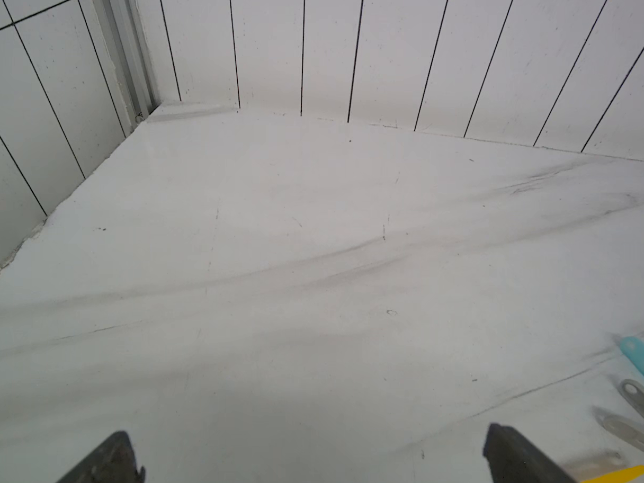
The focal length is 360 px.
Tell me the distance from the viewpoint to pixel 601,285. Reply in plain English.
It's about 26.4 cm away.
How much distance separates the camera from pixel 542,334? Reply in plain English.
Its depth is about 23.1 cm.
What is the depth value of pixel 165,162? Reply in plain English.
32.8 cm or so.
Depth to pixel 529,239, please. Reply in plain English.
29.1 cm, roughly.
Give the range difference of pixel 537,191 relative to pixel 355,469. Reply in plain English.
Around 16.8 cm deeper.
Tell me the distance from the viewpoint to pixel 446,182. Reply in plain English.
Roughly 33.6 cm from the viewpoint.
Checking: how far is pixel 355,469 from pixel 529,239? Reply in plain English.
Somewhere around 21.7 cm.
